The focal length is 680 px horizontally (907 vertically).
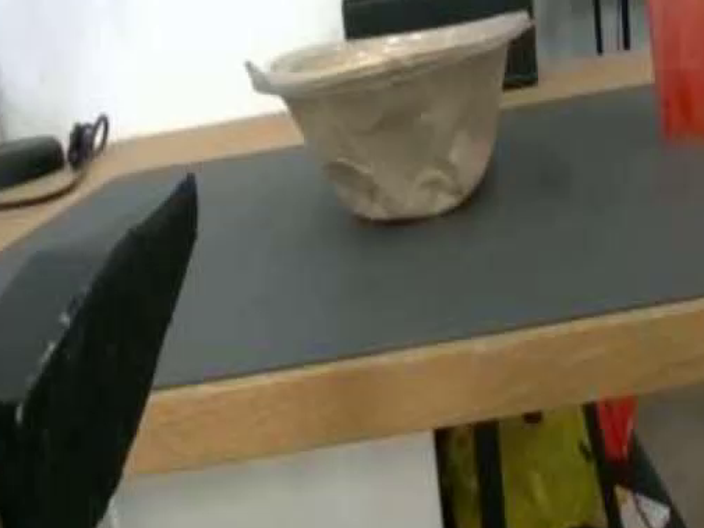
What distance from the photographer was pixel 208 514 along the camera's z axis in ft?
3.294

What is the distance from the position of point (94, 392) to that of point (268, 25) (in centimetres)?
81.0

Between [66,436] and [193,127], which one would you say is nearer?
[66,436]

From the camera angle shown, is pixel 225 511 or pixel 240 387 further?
pixel 225 511

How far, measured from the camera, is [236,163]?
592mm

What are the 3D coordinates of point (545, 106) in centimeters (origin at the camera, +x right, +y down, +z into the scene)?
(16.4, -10.0, 55.8)

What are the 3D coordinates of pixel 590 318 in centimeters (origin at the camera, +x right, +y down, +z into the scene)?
(8.5, 1.4, 23.6)

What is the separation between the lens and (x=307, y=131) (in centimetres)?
32.7

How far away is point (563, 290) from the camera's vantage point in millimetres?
257

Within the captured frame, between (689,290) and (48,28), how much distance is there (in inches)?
34.15

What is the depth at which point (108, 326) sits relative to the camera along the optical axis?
0.101m

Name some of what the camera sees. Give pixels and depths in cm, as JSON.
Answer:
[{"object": "beige bowl", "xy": [399, 121], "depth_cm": 31.1}]

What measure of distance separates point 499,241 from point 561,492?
1028mm

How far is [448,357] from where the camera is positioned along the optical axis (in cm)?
24.1

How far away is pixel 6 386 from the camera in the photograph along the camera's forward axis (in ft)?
0.277

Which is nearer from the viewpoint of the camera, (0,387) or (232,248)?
(0,387)

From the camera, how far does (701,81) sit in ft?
1.226

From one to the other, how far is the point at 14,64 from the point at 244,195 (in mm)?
582
